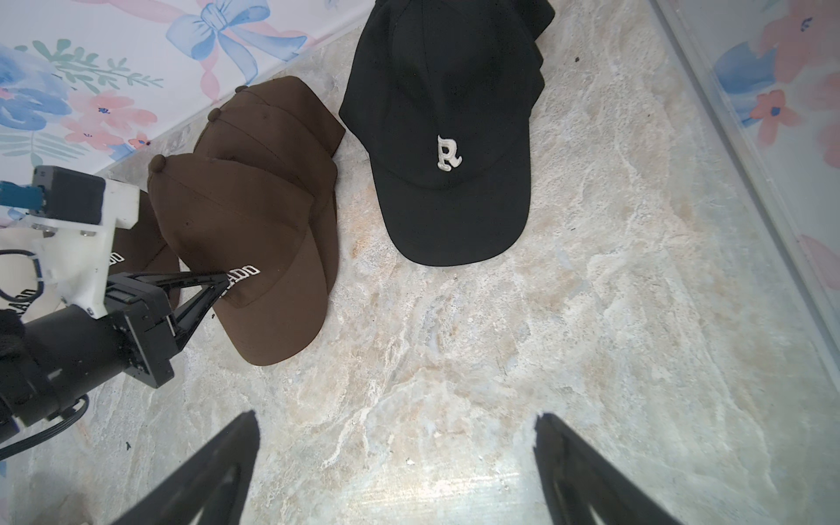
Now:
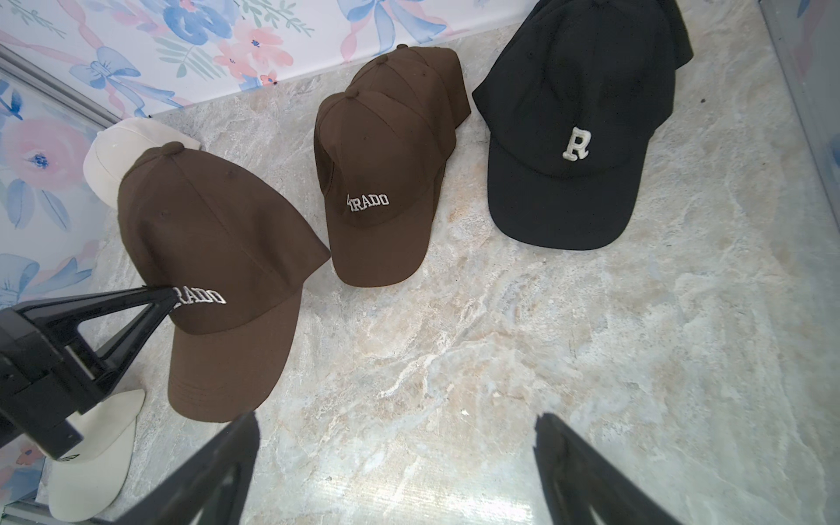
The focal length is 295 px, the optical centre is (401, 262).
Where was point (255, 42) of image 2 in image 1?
[102, 109]
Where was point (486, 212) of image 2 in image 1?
[387, 238]
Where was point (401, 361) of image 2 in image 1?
[337, 423]
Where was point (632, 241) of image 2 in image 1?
[536, 233]
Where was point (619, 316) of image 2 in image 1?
[539, 318]
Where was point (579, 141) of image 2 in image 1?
[446, 150]
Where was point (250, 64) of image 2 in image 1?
[110, 132]
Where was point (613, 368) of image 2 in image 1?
[544, 376]
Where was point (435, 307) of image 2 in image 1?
[358, 355]
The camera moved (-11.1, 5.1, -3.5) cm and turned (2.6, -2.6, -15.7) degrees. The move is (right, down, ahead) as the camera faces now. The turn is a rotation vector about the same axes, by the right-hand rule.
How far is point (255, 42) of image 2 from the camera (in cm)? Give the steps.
Same point in image 1: (102, 109)
Lens distortion: small, but non-square pixels can throw off triangulation
Depth by eye ~ 52.3 cm
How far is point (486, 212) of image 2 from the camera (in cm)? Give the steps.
Same point in image 1: (387, 238)
Lens distortion: small
Corrected for the turn = (387, 238) rotated by (-2.6, 2.6, 15.7) degrees = (405, 250)
Shift in x = 405 - 486 = -81 px
Pixels from centre = 405 - 401 = 4 px
Depth = (focal length * move right - pixels from centre * move ahead) / shift = (295 * (-11.1) - 4 * (-3.5)) / (-81) = (-3274.5 - (-14)) / (-81) = -3260.5 / (-81) = 40.3 cm
